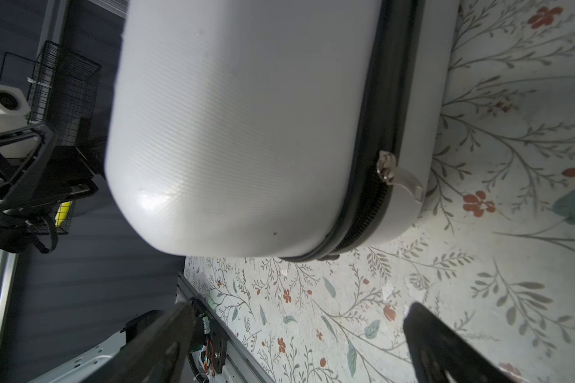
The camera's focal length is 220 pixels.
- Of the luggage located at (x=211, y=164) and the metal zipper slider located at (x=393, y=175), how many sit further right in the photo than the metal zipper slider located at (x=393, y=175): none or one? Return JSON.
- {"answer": "none"}
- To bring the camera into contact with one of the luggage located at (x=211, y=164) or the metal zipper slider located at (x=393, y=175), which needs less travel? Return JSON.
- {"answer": "the luggage"}
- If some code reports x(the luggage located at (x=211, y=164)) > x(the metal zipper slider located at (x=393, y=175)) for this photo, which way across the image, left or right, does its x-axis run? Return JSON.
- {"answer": "left"}
